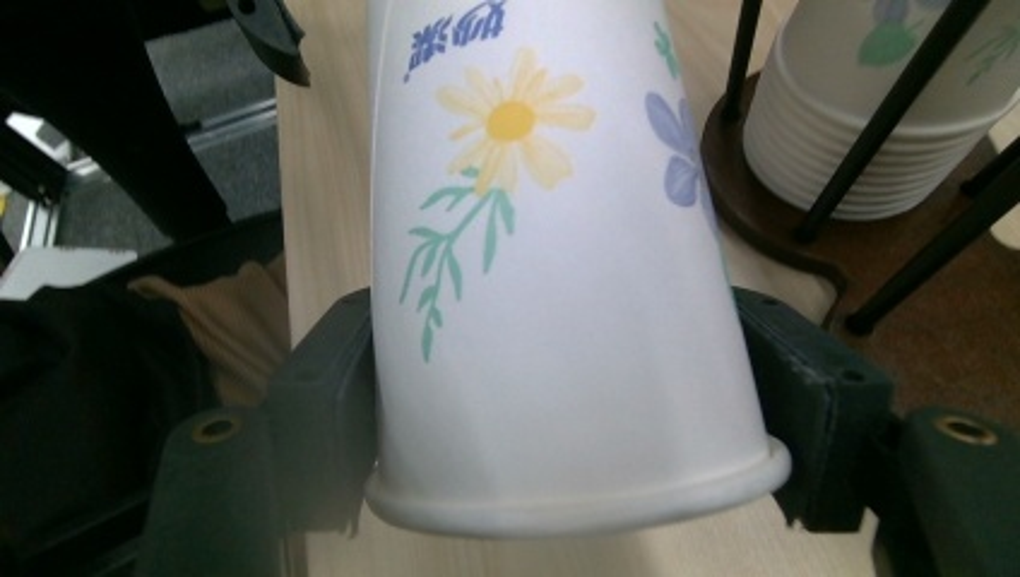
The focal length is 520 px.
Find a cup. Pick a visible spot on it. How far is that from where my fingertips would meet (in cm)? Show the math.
Where the fingertips would meet: at (550, 318), depth ≈ 11.2 cm
Cup: at (554, 263), depth ≈ 5.4 cm
Forward = object depth − fingertip depth = 5.4 − 11.2 = -5.8 cm
Right of the fingertips ≈ -0.4 cm
Down from the fingertips ≈ -0.9 cm
Distance = √(forward² + right² + down²) = √((-5.8)² + (-0.4)² + (-0.9)²) = 5.9 cm
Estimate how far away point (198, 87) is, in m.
1.341
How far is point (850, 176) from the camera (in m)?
0.157
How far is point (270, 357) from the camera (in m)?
0.290
